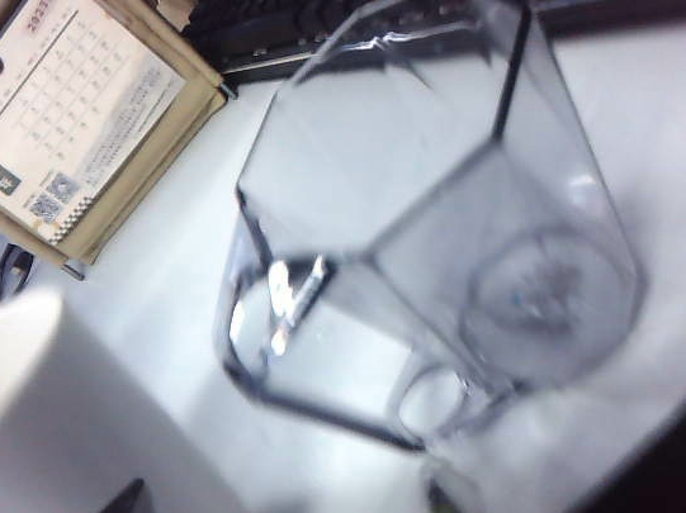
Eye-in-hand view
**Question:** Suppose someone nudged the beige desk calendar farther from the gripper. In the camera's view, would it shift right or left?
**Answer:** left

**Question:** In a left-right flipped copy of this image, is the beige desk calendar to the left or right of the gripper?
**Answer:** right

